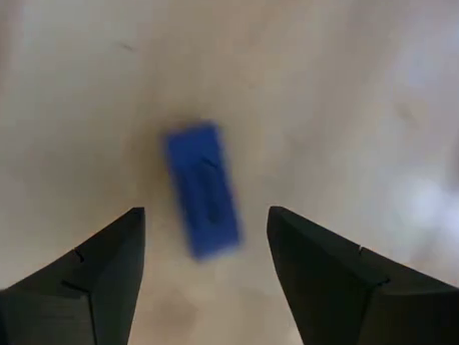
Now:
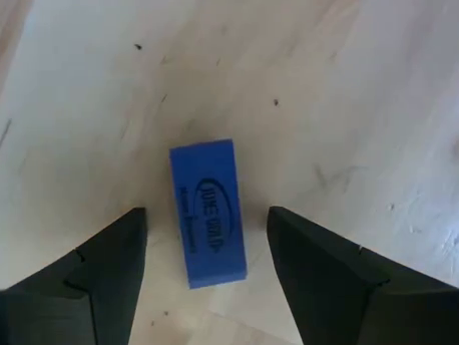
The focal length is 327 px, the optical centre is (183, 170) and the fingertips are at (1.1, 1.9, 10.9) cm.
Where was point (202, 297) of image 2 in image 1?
[207, 270]
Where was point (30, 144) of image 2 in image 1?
[30, 145]
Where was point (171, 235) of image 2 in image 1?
[172, 217]
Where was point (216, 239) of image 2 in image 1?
[214, 212]
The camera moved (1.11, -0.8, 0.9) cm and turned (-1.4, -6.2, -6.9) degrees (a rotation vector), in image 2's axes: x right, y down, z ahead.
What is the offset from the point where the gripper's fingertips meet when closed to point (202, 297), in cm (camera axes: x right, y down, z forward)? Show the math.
Same point in image 1: (207, 270)
Lens distortion: small
Corrected for the turn = (207, 270) rotated by (1.4, 6.2, 6.9) degrees = (231, 267)
Parallax in y = 267 − 297 = -30 px
Pixels from centre = 267 − 170 = 97 px
Depth = (focal length × move down − pixels from centre × move ahead) / parallax = (327 × (-0.8) − 97 × 0.9) / (-30) = (-261.6 − 87.3) / (-30) = -348.9 / (-30) = 11.6 cm
Right of the camera = (x − centre x) × depth / focal length = (202 − 183) × 11.6 / 327 = 0.7 cm
Down from the camera = (y − centre y) × depth / focal length = (297 − 170) × 11.6 / 327 = 4.5 cm
From the fingertips = (right, down, depth) − fingertips = (0.7, 4.5, 11.6) − (1.1, 1.9, 10.9) = (-0.4, 2.6, 0.7) cm
If I closed now, would that point be between the fingertips? no
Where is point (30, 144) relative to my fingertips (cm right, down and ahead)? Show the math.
Same point in image 1: (30, 145)
Lens distortion: small
Corrected for the turn = (30, 145) rotated by (1.4, 6.2, 6.9) degrees = (75, 123)
Parallax in x = 75 − 30 = 45 px
Pixels from centre = 75 − 183 = -108 px
Depth = (focal length × move right − pixels from centre × move ahead) / parallax = (327 × 1.11 − (-108) × 0.9) / 45 = (362.97 − (-97.2)) / 45 = 460.17 / 45 = 10.2 cm
Right of the camera = (x − centre x) × depth / focal length = (30 − 183) × 10.2 / 327 = -4.8 cm
Down from the camera = (y − centre y) × depth / focal length = (144 − 170) × 10.2 / 327 = -0.8 cm
From the fingertips = (right, down, depth) − fingertips = (-4.8, -0.8, 10.2) − (1.1, 1.9, 10.9) = (-5.9, -2.7, -0.7) cm
If I closed now, would that point be between the fingertips? no
